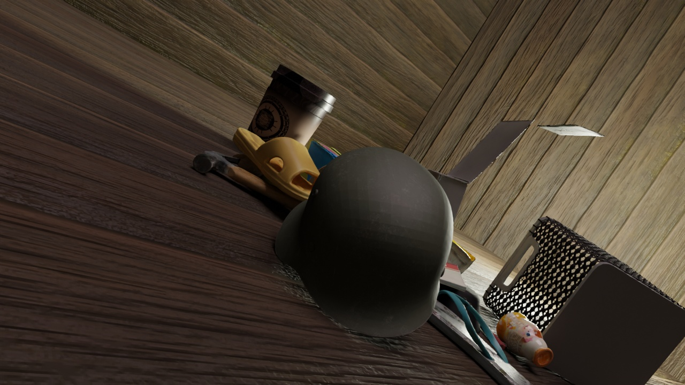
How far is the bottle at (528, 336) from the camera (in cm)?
84.8
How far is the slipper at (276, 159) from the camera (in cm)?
88.0
